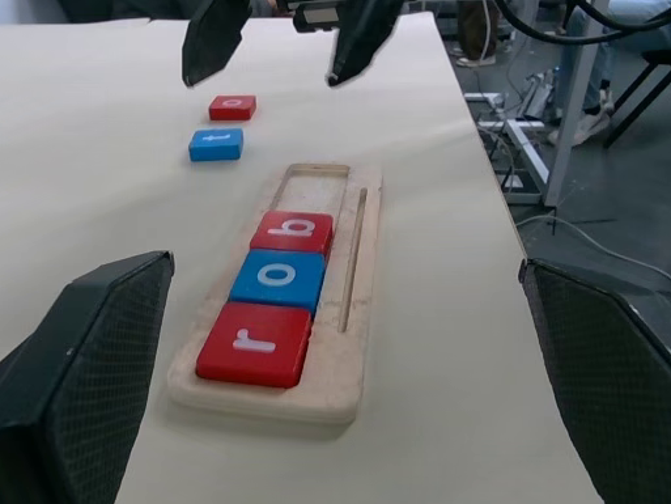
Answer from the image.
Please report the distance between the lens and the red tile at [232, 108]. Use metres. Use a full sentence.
Relative to the camera, the red tile at [232, 108] sits at a depth of 0.347 m.

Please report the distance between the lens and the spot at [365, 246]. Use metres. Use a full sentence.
Relative to the camera, the spot at [365, 246] sits at a depth of 0.206 m.

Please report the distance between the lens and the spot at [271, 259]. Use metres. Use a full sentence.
Relative to the camera, the spot at [271, 259] sits at a depth of 0.191 m.

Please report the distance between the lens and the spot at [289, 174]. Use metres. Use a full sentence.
Relative to the camera, the spot at [289, 174] sits at a depth of 0.268 m.

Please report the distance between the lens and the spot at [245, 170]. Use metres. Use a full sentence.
Relative to the camera, the spot at [245, 170] sits at a depth of 0.281 m.

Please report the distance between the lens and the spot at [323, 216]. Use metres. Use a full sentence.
Relative to the camera, the spot at [323, 216] sits at a depth of 0.220 m.

